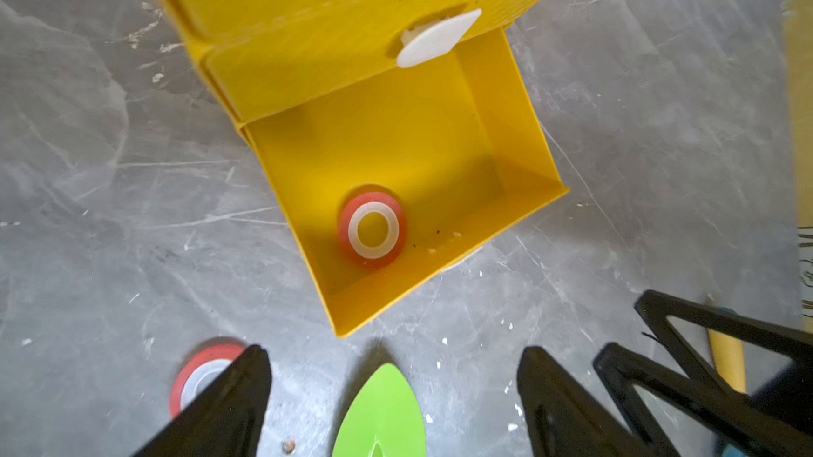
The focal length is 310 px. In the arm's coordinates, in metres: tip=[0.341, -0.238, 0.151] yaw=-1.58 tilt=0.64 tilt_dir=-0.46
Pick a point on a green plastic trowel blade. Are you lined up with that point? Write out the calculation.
Green plastic trowel blade: pixel (379, 444)
Spot straight below the gripper: (329, 279)
Offset right in the picture ≈ 0.038 m
Offset up in the picture ≈ -0.115 m
Picture right, in the arm's axes = (cos(yaw), sin(yaw)) = (cos(-1.58), sin(-1.58)) = (-0.009, -1.000)
Picture up, in the arm's axes = (-sin(yaw), cos(yaw)) = (1.000, -0.009)
Move = offset right × picture right + offset up × picture up = 0.038 × (-0.009, -1.000) + (-0.115) × (1.000, -0.009) = (-0.115, -0.037) m
Goal = tip + move = (0.341, -0.238) + (-0.115, -0.037) = (0.226, -0.275) m
Distance to move = √((-0.115)² + (-0.037)²) = 0.121 m
Lined up (within 0.02 m)? 0.121 ≥ 0.02, so no
